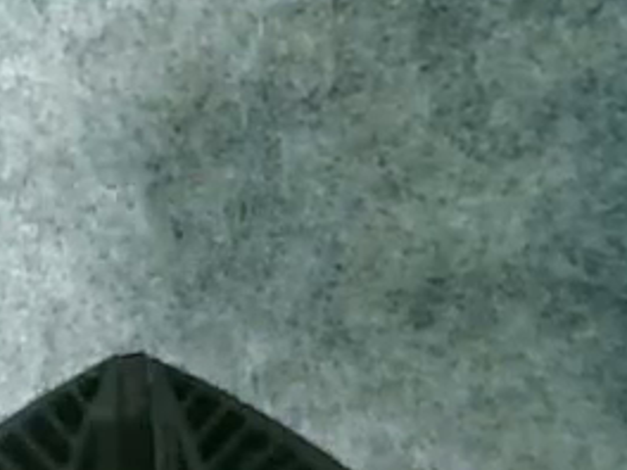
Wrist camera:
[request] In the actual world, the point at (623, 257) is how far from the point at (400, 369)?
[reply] 3.3 cm
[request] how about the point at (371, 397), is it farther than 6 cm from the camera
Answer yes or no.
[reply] yes
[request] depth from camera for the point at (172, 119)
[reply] 14.3 cm
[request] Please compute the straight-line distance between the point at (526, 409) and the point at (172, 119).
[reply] 6.2 cm
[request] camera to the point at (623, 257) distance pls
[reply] 14.7 cm
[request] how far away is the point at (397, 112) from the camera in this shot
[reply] 14.4 cm
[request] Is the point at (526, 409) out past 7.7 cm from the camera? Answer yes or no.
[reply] yes
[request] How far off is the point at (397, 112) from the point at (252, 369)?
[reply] 4.0 cm
